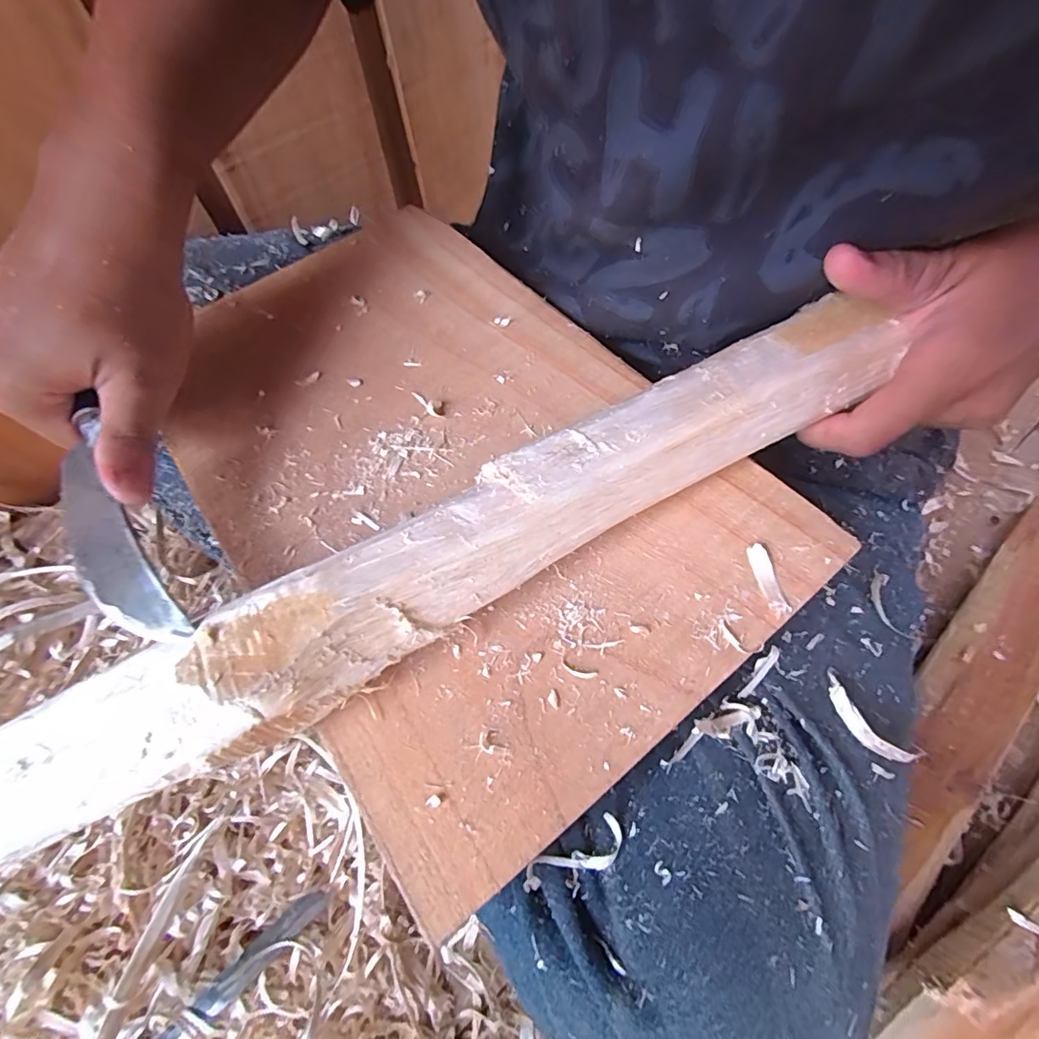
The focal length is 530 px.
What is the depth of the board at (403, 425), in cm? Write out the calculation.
Edge pixels: (203, 308), (630, 768)
Actual size ≈ 29.1 cm
Size in the image = sqrt((630 - 203)^2 + (768 - 308)^2) = 628 px
Distance from the camera = focal length * actual size / size in the image = 530 * 29.1 / 628 = 24.6 cm
